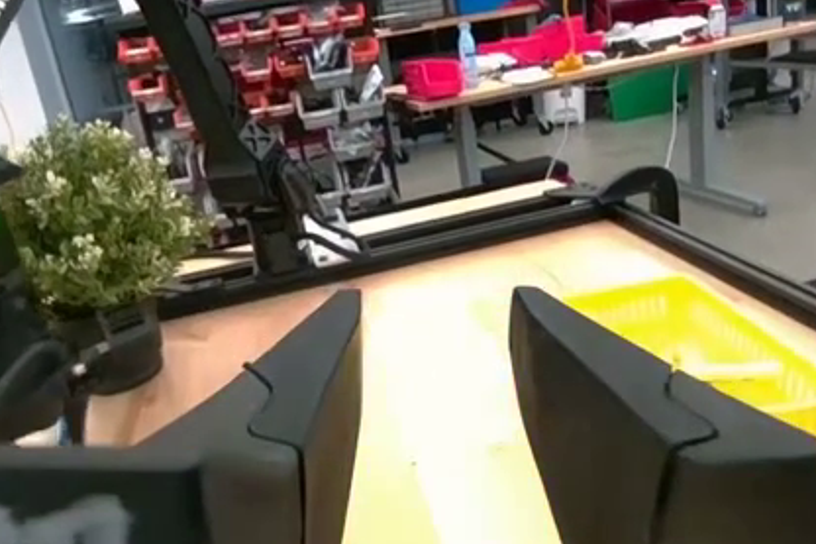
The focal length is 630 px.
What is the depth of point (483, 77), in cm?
252.7
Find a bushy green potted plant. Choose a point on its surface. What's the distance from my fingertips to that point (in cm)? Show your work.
Where the fingertips would meet: pixel (436, 311), depth ≈ 10.9 cm
Bushy green potted plant: pixel (106, 228), depth ≈ 46.5 cm
Ahead = object depth - fingertip depth = 46.5 - 10.9 = 35.6 cm
Right of the fingertips ≈ -20.9 cm
Down from the fingertips ≈ 0.0 cm
Total distance = √(ahead² + right² + down²) = √(35.6² + (-20.9)² + 0.0²) = 41.3 cm
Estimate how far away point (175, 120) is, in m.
2.313
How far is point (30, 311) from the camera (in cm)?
37.2
